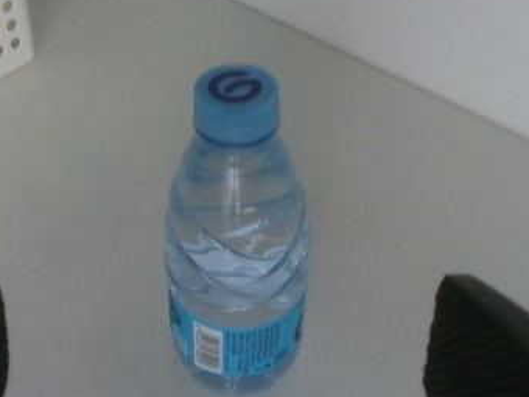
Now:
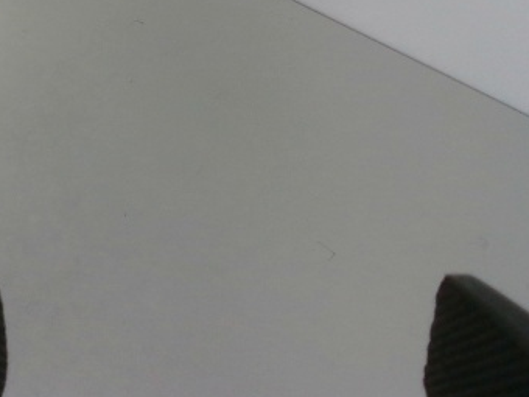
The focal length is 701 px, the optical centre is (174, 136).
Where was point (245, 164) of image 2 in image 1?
[352, 293]
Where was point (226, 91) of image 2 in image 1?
[325, 191]
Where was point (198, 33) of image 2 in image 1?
[289, 118]
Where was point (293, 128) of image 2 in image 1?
[420, 245]
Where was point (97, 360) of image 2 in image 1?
out of view
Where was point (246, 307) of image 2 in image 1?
out of view
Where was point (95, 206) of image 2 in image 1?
[141, 342]
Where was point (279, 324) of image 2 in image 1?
out of view
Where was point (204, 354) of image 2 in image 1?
out of view
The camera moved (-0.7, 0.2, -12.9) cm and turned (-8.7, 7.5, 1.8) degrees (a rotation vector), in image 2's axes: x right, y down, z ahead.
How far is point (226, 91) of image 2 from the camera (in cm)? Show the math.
Match in image 1: (325, 191)
Lens distortion: small
Corrected for the turn = (325, 191) rotated by (8.7, -7.5, -1.8) degrees = (231, 81)
Parallax in y = 81 − 91 = -10 px
Pixels from centre = 81 − 136 = -55 px
Depth = (focal length × move down − pixels from centre × move ahead) ÷ parallax = (701 × 0.2 − (-55) × (-12.9)) ÷ (-10) = (140.2 − 709.5) ÷ (-10) = -569.3 ÷ (-10) = 56.9 cm
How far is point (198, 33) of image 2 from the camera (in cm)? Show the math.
Match in image 1: (289, 118)
Lens distortion: small
Corrected for the turn = (289, 118) rotated by (8.7, -7.5, -1.8) degrees = (195, 9)
Parallax in y = 9 − 33 = -24 px
Pixels from centre = 9 − 136 = -127 px
Depth = (focal length × move down − pixels from centre × move ahead) ÷ parallax = (701 × 0.2 − (-127) × (-12.9)) ÷ (-24) = (140.2 − 1638.3) ÷ (-24) = -1498.1 ÷ (-24) = 62.4 cm
